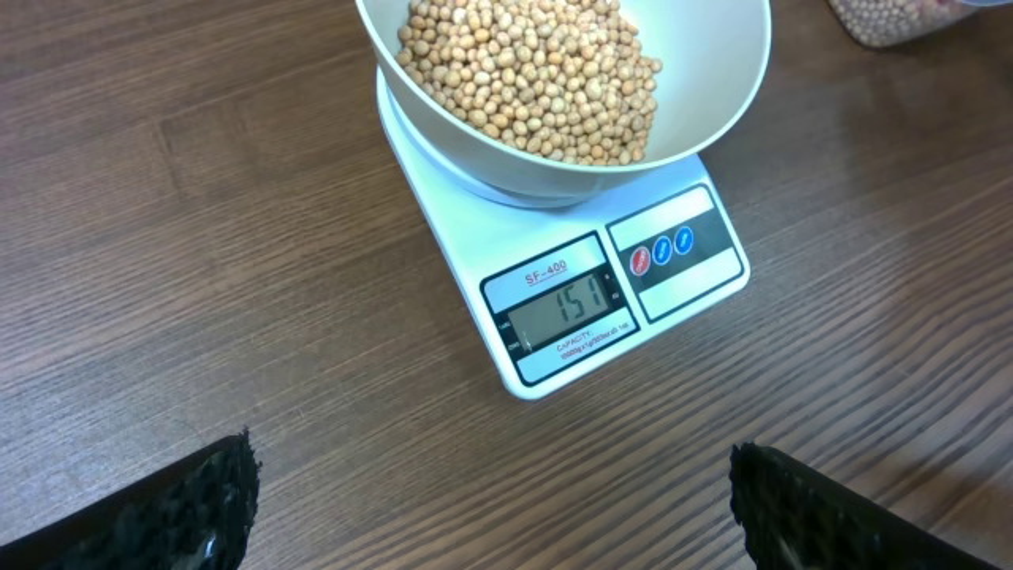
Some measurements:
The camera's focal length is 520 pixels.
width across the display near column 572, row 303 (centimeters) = 2.0
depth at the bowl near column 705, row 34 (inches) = 9.3
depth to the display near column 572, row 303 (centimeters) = 25.1
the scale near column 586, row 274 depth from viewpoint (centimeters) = 25.5
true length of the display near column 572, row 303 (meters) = 0.049
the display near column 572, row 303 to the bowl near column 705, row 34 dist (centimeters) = 14.0
